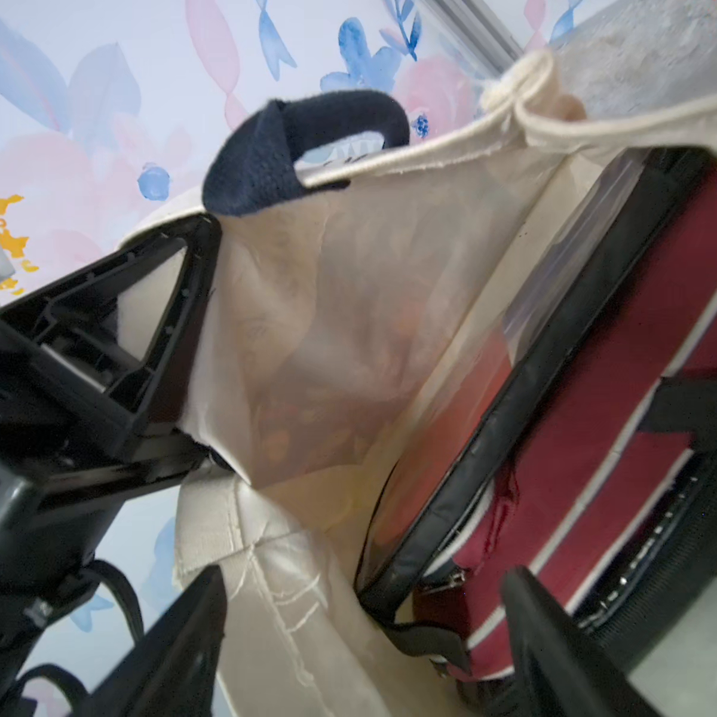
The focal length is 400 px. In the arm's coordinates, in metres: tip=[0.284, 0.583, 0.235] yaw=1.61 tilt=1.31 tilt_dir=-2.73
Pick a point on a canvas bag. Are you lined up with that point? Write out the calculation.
Canvas bag: pixel (270, 541)
Going straight down, the gripper lands at: (595, 621)
Error right in the picture ≈ -0.091 m
Error up in the picture ≈ 0.030 m
Picture right, in the arm's axes = (cos(yaw), sin(yaw)) = (cos(1.61), sin(1.61)) = (-0.039, 0.999)
Picture up, in the arm's axes = (-sin(yaw), cos(yaw)) = (-0.999, -0.039)
Move = error right × picture right + error up × picture up = -0.091 × (-0.039, 0.999) + 0.030 × (-0.999, -0.039) = (-0.026, -0.092) m
Target = tip + move = (0.284, 0.583) + (-0.026, -0.092) = (0.258, 0.491) m
Distance to move = √((-0.026)² + (-0.092)²) = 0.096 m
Lined up (within 0.02 m)? 0.096 ≥ 0.02, so no
